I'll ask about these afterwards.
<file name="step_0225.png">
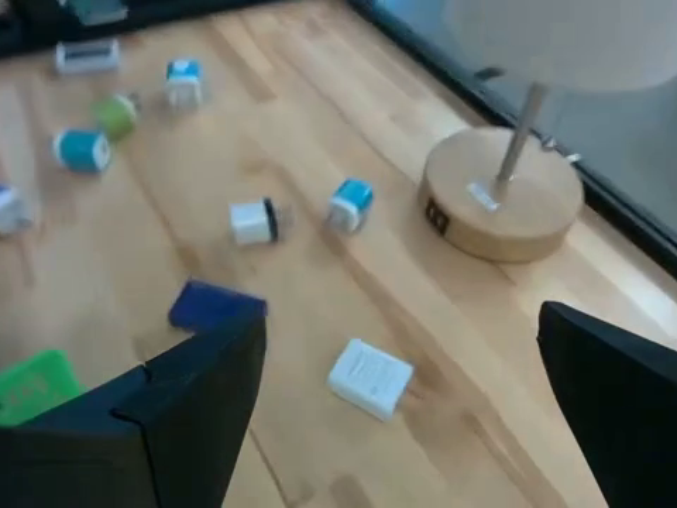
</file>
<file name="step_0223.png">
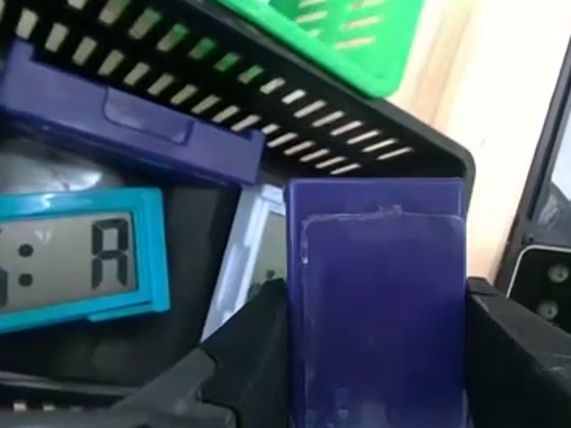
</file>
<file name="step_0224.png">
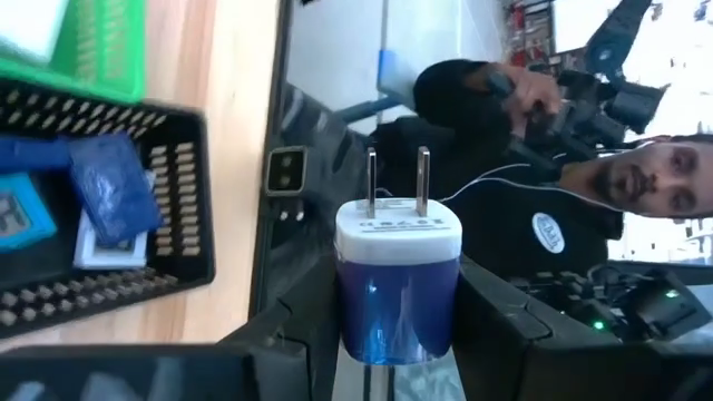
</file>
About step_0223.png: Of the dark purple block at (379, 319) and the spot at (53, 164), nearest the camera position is the dark purple block at (379, 319).
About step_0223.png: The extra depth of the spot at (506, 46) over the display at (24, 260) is 123mm.
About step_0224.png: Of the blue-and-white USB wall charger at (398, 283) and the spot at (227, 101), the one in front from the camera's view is the blue-and-white USB wall charger at (398, 283).
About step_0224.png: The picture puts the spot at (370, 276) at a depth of 81mm.
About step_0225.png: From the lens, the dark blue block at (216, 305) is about 333mm away.
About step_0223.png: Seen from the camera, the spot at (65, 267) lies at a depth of 134mm.
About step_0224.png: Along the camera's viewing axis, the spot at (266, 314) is 67mm out.
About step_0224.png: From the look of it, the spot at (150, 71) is 258mm from the camera.
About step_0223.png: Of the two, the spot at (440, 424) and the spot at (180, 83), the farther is the spot at (180, 83).
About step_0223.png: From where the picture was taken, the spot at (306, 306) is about 89mm away.
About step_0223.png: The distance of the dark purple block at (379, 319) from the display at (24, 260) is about 90mm.
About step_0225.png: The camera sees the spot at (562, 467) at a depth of 285mm.
